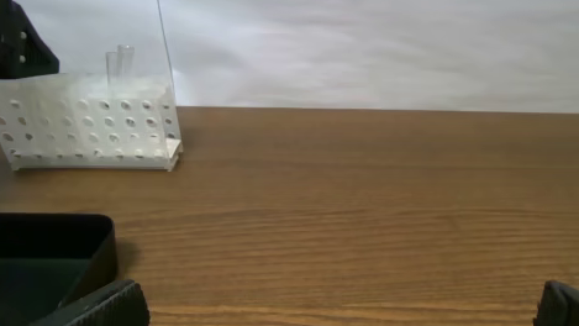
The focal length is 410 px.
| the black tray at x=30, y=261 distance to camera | 0.331 metres. |
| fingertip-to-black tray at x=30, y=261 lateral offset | Left by 0.260 metres. |
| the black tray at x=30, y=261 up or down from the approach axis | Down. |
